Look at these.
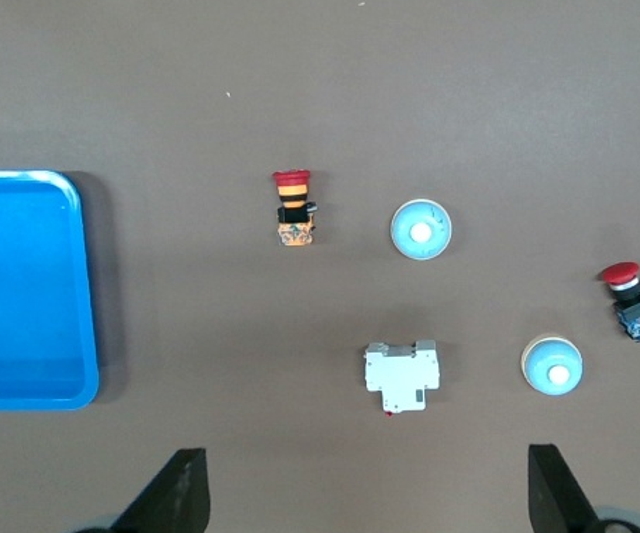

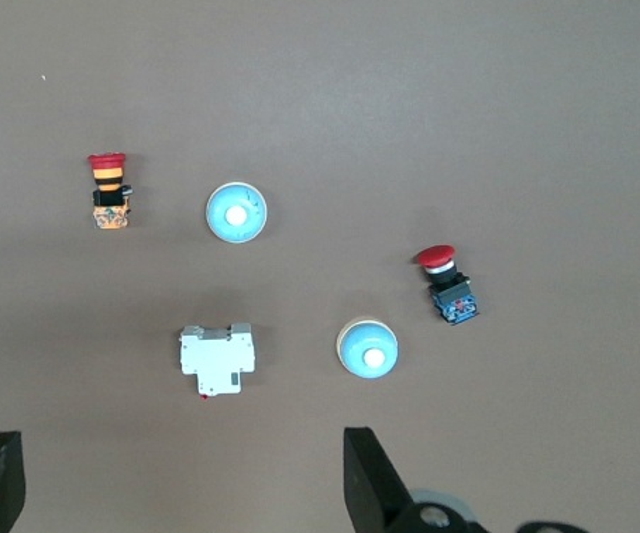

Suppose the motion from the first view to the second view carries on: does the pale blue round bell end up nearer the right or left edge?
left

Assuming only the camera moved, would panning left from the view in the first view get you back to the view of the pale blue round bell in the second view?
no

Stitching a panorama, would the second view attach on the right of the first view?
yes

